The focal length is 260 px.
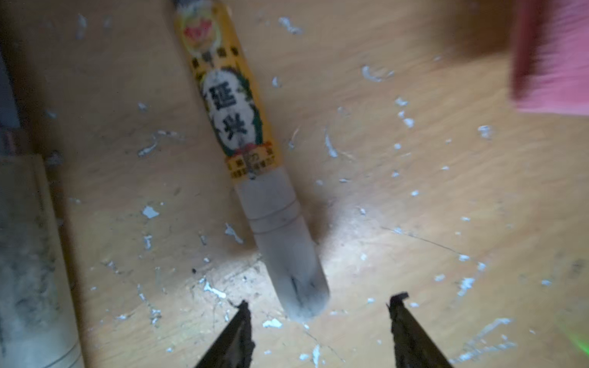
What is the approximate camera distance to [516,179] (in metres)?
0.142

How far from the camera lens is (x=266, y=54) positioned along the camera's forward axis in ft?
0.376

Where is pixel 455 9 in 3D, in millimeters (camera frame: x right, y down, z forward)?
(80, -81, 118)

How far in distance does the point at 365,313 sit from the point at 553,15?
0.484 feet

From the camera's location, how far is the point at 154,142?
11.8 cm

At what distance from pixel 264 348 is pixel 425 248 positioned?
0.340ft

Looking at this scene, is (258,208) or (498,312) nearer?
(258,208)

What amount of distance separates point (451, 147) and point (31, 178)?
0.617 feet

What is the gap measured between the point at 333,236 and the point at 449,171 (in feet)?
0.239

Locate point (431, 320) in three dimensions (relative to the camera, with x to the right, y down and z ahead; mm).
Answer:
(85, 79, 154)

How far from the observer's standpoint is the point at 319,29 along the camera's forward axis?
0.114 meters

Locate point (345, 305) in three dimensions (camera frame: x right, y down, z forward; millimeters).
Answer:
(29, 64, 145)

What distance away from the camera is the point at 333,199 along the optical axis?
5.19 inches

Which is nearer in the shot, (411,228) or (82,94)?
(82,94)

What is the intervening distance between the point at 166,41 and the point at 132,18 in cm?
1.4

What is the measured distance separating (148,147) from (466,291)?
19.1 cm

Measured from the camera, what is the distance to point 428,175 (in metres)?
0.135

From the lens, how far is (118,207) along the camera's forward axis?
0.402 ft

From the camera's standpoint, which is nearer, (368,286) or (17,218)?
(17,218)

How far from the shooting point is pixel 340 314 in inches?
5.75

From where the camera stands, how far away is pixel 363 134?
12.7 cm
